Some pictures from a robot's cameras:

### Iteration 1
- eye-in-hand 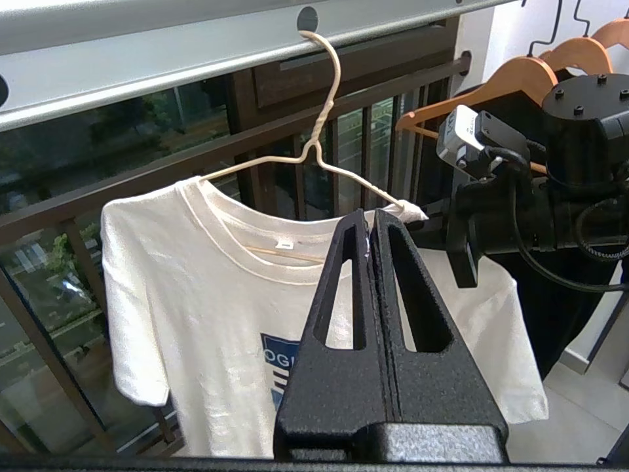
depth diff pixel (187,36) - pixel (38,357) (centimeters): -55
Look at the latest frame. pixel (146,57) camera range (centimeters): 29

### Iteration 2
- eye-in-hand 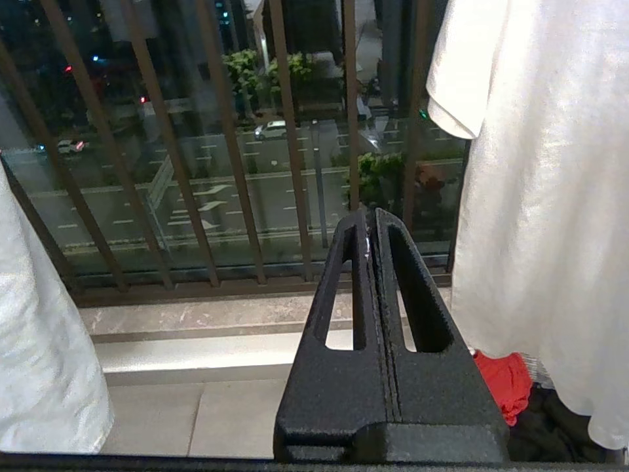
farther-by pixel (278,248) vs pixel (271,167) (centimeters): 16
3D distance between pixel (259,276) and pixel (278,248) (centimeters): 10
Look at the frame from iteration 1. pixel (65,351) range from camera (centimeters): 89

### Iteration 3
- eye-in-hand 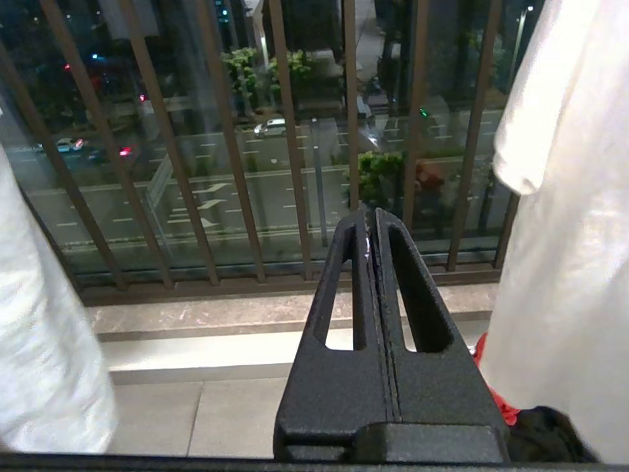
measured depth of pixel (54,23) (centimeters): 80

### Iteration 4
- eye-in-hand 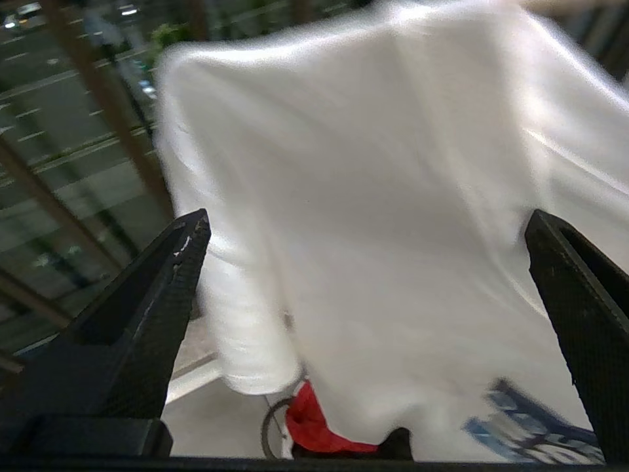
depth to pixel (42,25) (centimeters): 46
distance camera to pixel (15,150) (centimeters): 54
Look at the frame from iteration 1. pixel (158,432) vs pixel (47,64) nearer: pixel (47,64)
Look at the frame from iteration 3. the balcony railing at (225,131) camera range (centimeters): 94
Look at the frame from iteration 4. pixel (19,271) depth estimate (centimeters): 69
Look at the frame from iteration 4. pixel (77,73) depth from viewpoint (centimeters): 51
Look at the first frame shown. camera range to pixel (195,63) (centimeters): 32
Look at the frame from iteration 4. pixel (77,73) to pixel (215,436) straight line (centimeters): 88
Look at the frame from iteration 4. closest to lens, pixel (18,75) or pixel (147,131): pixel (18,75)
